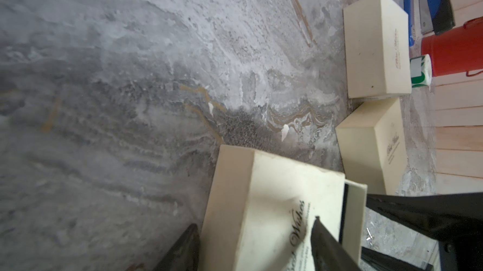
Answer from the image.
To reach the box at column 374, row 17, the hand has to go right.
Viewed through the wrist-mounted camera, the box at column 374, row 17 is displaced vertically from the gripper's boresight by 3.8 inches up.
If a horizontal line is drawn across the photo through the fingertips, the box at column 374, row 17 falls above it.
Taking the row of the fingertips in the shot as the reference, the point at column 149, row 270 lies below it.
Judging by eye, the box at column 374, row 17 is 6.8 inches from the camera.
